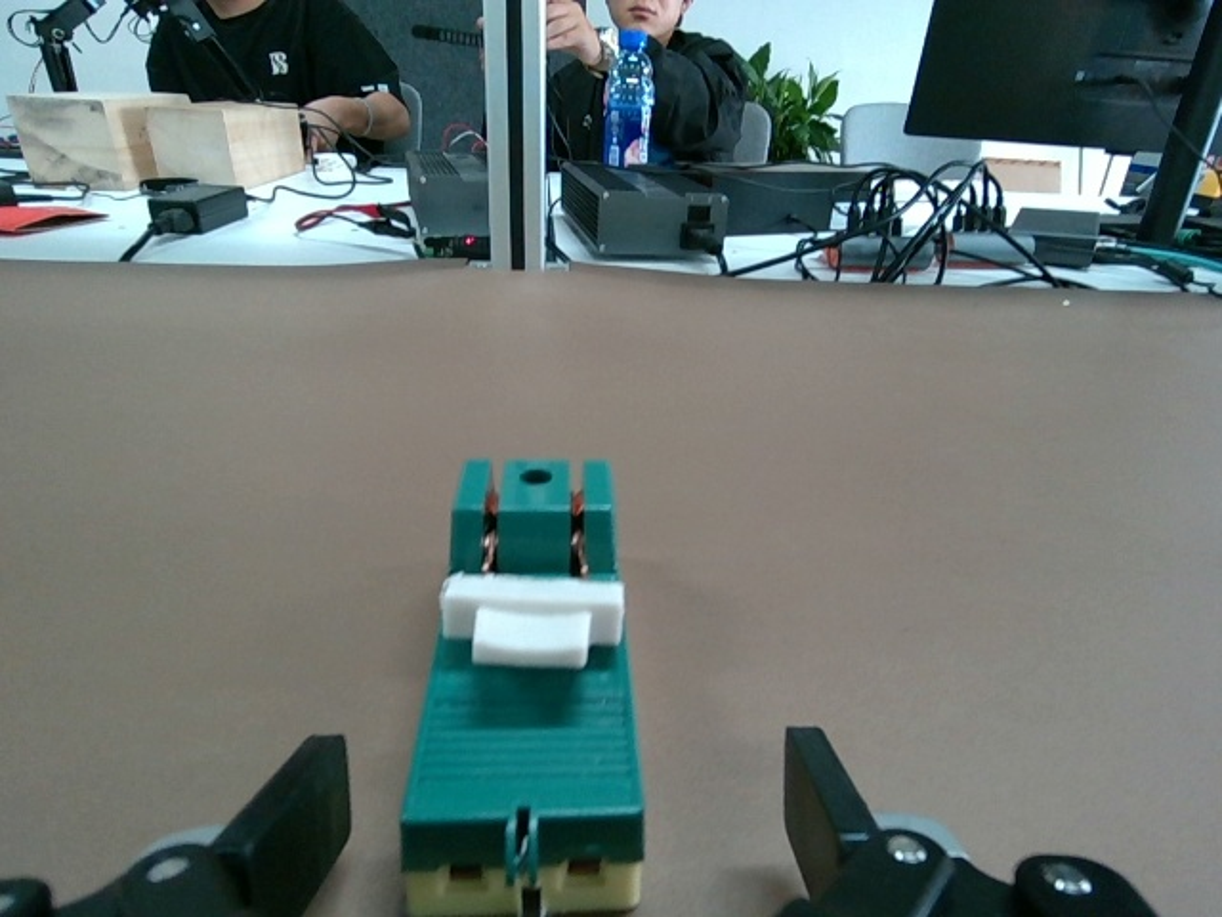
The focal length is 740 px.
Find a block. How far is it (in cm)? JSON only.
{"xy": [210, 142], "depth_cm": 89.1}
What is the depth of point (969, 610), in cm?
22.8
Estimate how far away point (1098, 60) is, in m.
0.75
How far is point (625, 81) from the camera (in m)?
0.99
